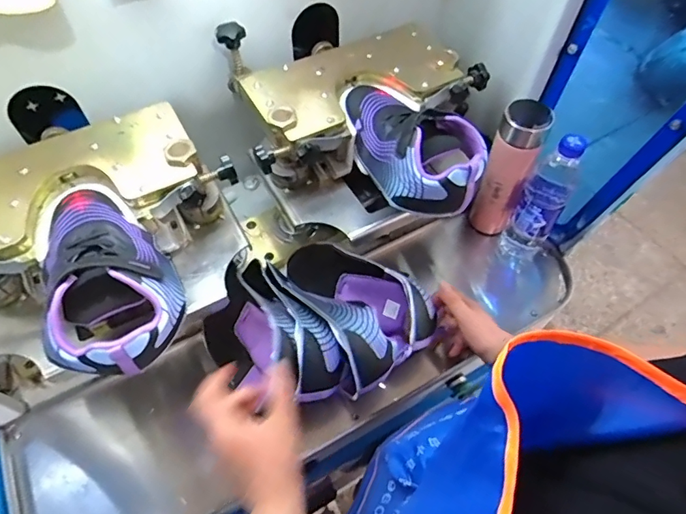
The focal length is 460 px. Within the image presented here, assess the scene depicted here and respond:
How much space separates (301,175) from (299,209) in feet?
0.155

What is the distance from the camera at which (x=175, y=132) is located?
1.866 ft

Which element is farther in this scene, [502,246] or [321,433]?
[502,246]

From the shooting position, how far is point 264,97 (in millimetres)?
611

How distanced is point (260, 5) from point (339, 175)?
24.9 centimetres

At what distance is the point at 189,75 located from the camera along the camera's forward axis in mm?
681

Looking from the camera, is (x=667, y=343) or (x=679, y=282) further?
(x=679, y=282)

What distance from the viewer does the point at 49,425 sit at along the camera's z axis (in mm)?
656

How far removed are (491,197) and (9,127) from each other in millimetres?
662

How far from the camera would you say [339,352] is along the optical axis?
1.838 ft

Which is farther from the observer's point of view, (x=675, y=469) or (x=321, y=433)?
(x=321, y=433)

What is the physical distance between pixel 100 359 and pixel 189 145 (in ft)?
0.857

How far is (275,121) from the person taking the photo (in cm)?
57.6

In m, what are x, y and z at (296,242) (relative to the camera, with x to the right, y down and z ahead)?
(-0.076, -0.023, 0.761)

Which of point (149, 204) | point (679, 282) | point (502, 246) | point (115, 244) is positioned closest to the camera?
point (115, 244)

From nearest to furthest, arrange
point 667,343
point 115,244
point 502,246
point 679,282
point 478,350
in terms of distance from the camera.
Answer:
point 115,244
point 478,350
point 502,246
point 667,343
point 679,282

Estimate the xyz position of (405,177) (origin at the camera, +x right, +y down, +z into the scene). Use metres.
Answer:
(0.071, -0.090, 0.527)

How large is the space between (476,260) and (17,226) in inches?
27.77

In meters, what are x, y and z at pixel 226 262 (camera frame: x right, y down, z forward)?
(-0.148, 0.007, 0.592)

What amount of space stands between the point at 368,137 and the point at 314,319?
23.7 centimetres

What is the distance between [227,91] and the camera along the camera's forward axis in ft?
2.323

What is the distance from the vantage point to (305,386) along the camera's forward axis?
1.792 feet

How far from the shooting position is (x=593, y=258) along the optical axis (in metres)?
1.712
